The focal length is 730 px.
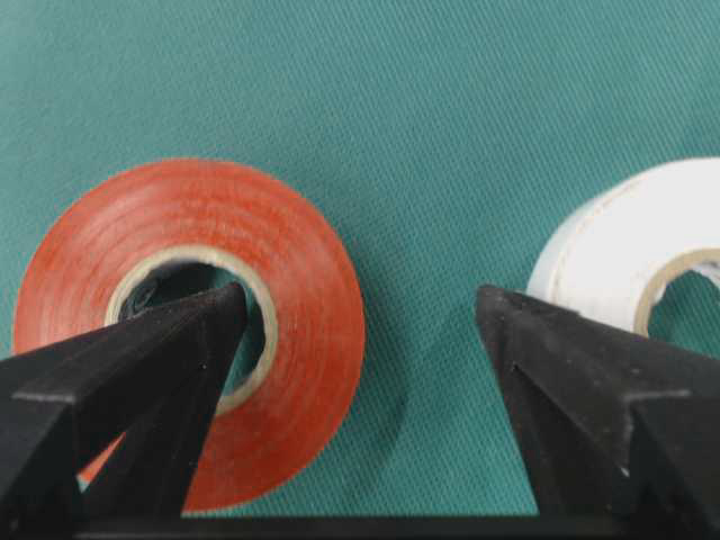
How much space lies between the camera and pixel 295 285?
0.515 ft

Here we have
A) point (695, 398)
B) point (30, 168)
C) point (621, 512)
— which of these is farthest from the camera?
point (30, 168)

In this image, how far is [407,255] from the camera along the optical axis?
17.7 centimetres

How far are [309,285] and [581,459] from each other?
66 mm

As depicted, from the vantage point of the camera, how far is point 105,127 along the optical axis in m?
0.177

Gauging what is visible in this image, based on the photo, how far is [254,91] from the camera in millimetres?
179

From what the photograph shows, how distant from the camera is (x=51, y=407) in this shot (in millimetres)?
87

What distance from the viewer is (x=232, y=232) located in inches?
6.18

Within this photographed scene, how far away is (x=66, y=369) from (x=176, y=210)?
63 mm

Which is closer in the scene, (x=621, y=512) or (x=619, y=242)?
(x=621, y=512)

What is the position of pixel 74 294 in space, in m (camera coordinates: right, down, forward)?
(-0.058, 0.003, 0.152)

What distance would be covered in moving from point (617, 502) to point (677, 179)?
0.262 ft

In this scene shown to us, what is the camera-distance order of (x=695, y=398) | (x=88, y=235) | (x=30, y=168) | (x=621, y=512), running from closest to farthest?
(x=695, y=398) → (x=621, y=512) → (x=88, y=235) → (x=30, y=168)

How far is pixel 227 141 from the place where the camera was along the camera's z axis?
178mm

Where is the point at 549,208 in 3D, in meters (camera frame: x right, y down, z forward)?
(0.048, -0.018, 0.179)

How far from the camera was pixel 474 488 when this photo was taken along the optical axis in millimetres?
174

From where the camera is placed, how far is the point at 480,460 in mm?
174

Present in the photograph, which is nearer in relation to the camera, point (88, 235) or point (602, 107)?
point (88, 235)

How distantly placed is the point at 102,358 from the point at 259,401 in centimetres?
5.4

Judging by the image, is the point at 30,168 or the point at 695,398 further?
the point at 30,168

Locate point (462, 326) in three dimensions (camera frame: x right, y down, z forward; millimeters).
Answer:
(26, 11, 176)

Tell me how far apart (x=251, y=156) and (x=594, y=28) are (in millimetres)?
91

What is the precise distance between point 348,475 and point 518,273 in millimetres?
63
